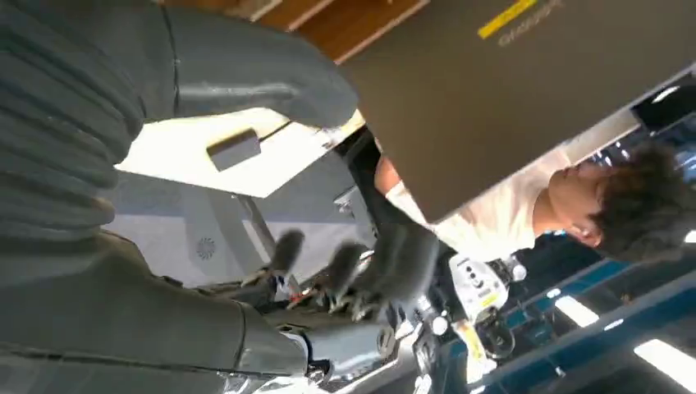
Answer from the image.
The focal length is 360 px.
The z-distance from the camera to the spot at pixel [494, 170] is 30.0 centimeters.
